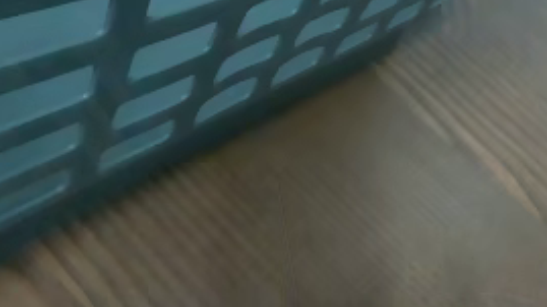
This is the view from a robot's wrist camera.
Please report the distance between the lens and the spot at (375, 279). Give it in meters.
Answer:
Depth: 0.27 meters.
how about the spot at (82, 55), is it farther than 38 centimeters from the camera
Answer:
no
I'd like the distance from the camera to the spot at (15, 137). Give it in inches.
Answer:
7 inches from the camera.
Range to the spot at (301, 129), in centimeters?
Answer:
About 31 centimeters.
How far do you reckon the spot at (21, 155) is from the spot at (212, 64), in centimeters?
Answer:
Around 6 centimeters.
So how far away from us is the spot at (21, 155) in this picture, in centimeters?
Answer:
19 centimeters from the camera.
